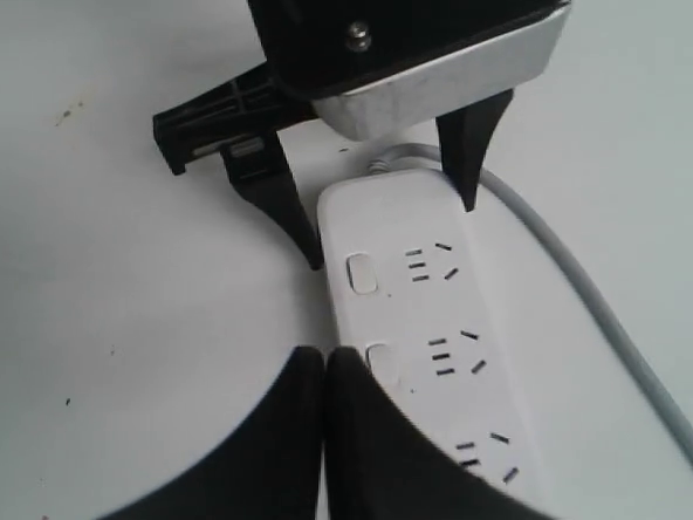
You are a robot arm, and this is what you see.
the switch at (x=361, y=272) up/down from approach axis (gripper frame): Down 0.9in
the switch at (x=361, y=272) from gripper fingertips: 5.6in
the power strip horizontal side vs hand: Right
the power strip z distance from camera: 9.9in
